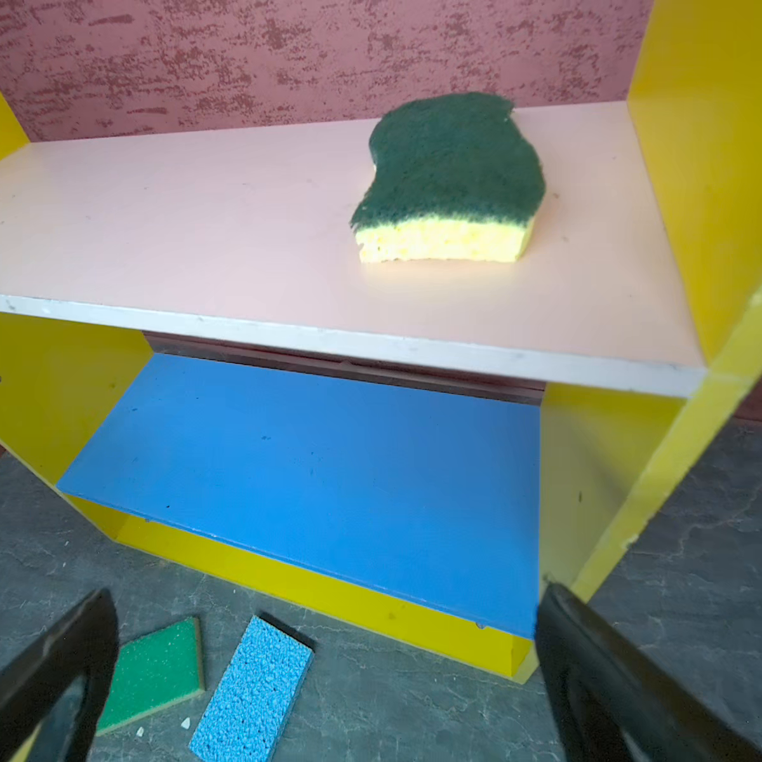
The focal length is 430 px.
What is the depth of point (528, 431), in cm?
41.3
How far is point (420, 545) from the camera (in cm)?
36.2
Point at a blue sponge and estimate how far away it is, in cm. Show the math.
Position in the image: (244, 718)
Endpoints: (220, 684), (287, 718)
Span in the image = sqrt((287 - 220)^2 + (718 - 684)^2) = 75 px
Actual span: about 7.5 cm
Distance from the camera = focal length * actual span / span in the image = 430 * 7.5 / 75 = 43.0 cm
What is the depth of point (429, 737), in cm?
39.2
